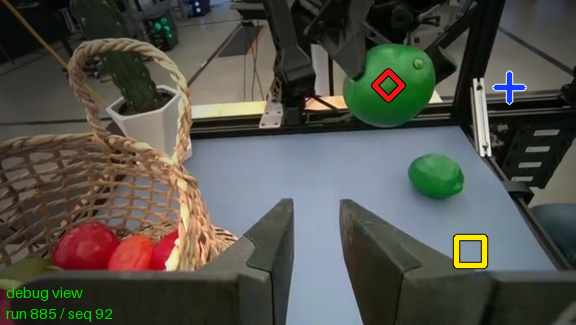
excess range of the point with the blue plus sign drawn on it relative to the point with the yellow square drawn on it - 201.6 centimeters.
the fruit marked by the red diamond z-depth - 20.8 centimeters.
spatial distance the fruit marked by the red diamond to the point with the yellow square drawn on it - 30.4 centimeters.
